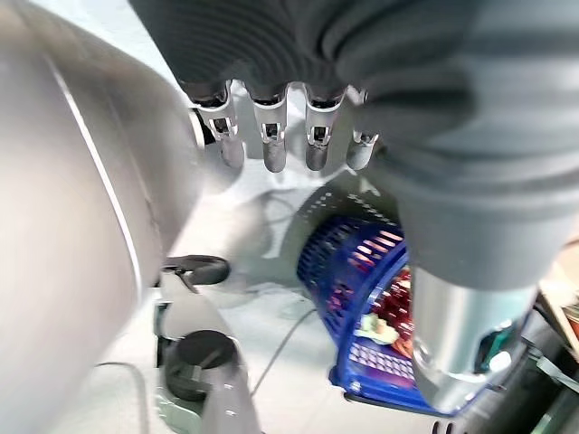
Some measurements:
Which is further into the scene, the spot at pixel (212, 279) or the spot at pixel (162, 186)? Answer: The farther one is the spot at pixel (212, 279).
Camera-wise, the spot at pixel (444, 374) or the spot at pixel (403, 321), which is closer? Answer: The nearer one is the spot at pixel (444, 374).
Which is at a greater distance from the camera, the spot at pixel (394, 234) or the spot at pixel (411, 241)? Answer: The spot at pixel (394, 234), I'd say.
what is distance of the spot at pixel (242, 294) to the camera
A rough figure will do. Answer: 74 centimetres.
